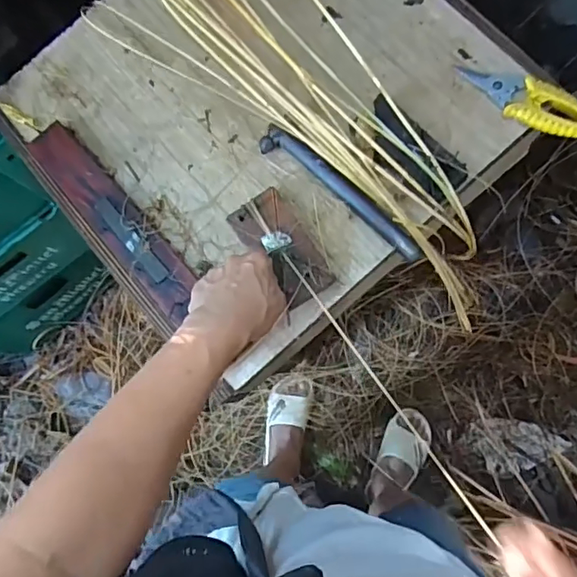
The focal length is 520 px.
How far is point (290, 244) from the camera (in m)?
0.54
